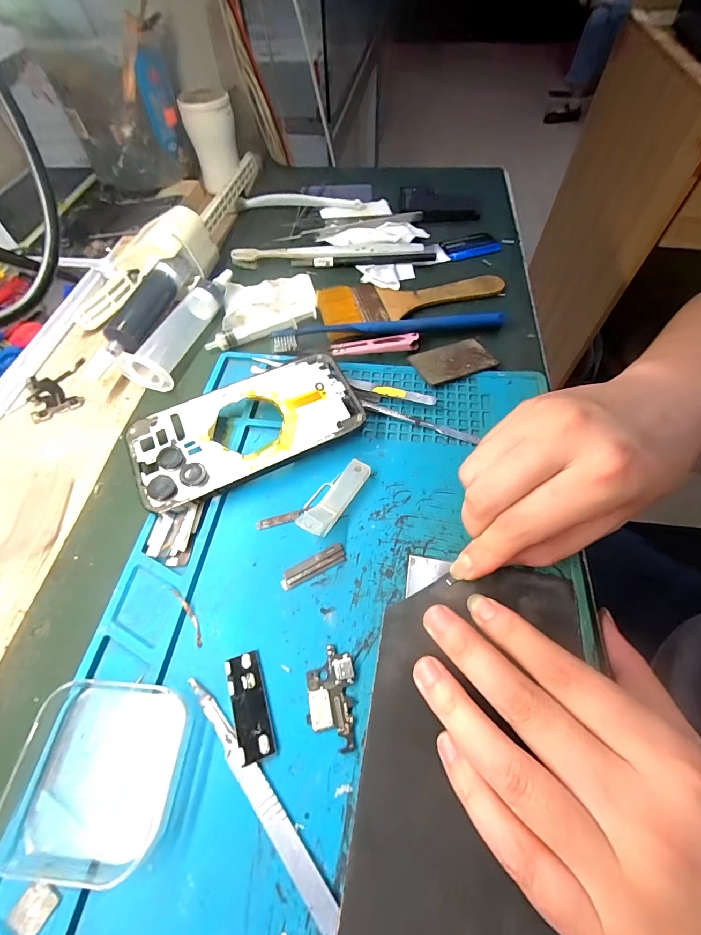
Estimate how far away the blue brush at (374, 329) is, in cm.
29.5
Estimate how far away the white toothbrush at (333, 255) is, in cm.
36.2
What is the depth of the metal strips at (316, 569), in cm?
20.6
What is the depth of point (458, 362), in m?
0.279
